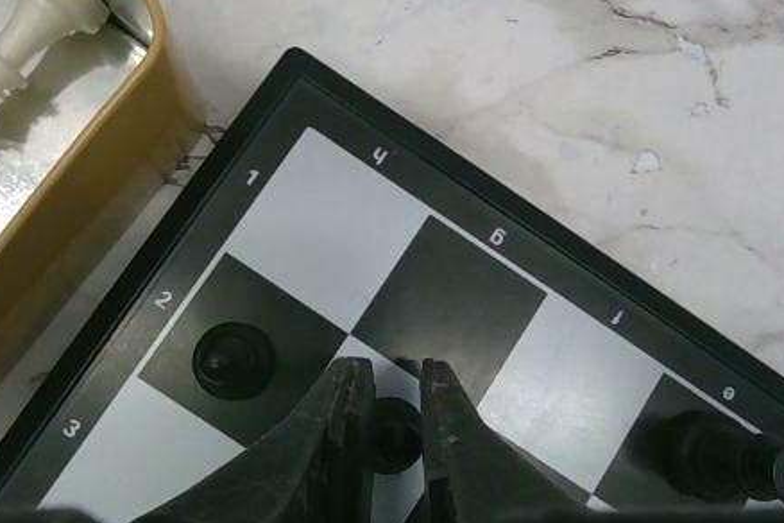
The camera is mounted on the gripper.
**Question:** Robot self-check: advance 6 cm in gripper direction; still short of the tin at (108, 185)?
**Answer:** No.

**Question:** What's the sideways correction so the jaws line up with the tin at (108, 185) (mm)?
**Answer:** Close to 57 mm to the left.

